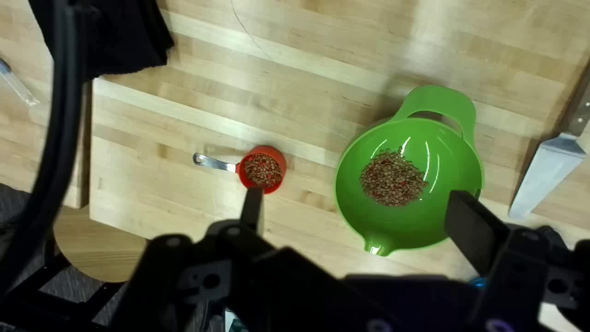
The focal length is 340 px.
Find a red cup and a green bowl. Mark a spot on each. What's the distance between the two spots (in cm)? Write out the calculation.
Red cup: pixel (263, 151), depth ≈ 51.1 cm
Green bowl: pixel (415, 224), depth ≈ 50.4 cm
Offset across the image ≈ 25.1 cm
Depth offset = 51.1 − 50.4 = 0.7 cm
Distance = √(offset across the image² + depth offset²) = √(25.1² + 0.7²) = 25.1 cm
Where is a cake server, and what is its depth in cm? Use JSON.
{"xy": [548, 170], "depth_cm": 47.2}
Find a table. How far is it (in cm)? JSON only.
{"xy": [299, 110], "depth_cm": 51.2}
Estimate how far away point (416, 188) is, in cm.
51.1
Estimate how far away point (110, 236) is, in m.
1.026
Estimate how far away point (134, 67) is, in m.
0.490
